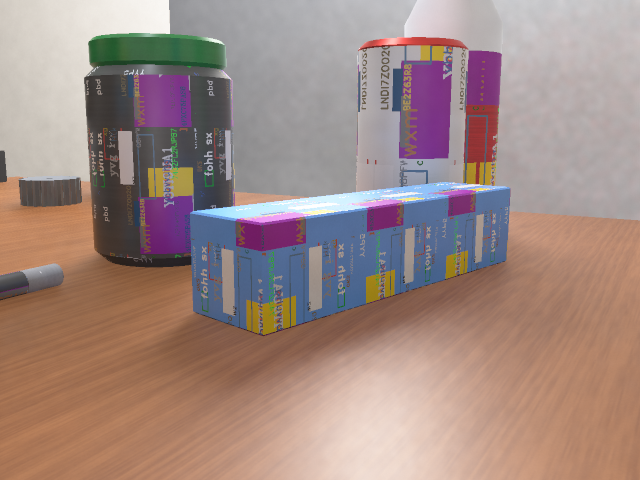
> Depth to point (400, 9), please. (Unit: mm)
911
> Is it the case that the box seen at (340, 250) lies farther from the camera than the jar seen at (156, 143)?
No.
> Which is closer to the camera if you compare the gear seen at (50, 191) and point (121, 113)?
point (121, 113)
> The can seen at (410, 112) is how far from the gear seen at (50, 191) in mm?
357
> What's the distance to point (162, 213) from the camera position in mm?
330
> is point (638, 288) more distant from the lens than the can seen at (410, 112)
No.
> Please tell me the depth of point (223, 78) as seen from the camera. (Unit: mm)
341
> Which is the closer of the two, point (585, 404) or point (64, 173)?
point (585, 404)
